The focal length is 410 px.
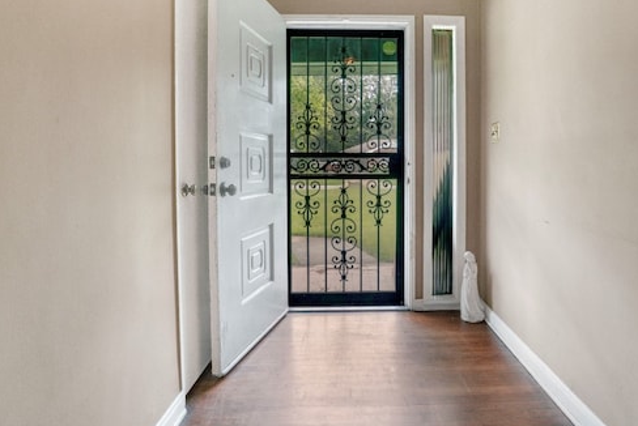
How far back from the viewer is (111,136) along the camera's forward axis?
49.5 inches

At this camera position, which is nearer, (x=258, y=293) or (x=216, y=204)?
(x=216, y=204)

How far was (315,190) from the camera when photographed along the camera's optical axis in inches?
117

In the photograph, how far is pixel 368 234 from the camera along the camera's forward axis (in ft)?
9.89

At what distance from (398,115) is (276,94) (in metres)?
0.91

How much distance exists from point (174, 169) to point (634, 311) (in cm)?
172

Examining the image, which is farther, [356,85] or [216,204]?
[356,85]

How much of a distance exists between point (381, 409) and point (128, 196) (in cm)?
128

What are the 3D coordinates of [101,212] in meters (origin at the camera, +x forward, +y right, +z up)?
(1.22, -0.62, 0.01)

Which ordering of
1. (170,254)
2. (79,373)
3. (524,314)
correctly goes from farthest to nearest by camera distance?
(524,314) → (170,254) → (79,373)

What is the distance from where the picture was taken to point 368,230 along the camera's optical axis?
3009mm

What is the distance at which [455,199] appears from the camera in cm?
277

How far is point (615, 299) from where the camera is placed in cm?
133

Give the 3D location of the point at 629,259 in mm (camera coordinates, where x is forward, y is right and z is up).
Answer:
(1258, 1020, -152)

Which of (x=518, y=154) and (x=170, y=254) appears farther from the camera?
(x=518, y=154)

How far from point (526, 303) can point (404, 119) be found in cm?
144

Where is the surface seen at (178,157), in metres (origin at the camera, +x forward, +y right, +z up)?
(1.70, -0.57, 0.23)

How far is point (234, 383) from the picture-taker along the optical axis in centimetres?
198

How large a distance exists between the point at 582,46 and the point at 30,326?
1954mm

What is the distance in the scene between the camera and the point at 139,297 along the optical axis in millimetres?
1448

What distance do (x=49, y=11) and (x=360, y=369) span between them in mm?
1855

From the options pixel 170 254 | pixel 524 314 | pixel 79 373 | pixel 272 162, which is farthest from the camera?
pixel 272 162

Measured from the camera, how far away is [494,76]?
7.87ft
